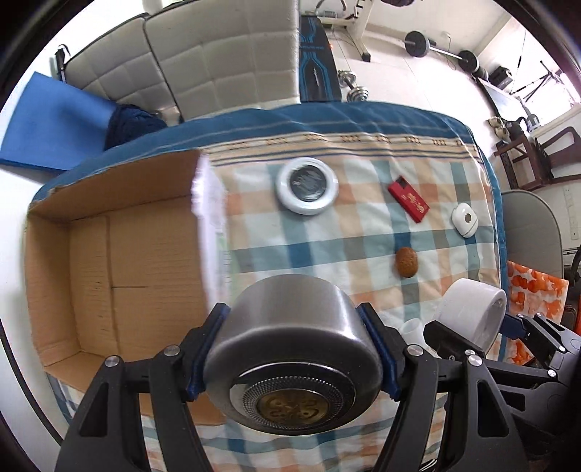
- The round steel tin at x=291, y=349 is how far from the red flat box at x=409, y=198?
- It's about 28.9 cm.
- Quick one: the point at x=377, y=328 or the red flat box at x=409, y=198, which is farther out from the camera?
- The red flat box at x=409, y=198 is further away.
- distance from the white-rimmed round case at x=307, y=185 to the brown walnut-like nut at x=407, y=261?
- Best guess: 16.5 cm.
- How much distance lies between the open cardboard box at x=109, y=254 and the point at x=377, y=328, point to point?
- Somewhere around 35.3 cm.
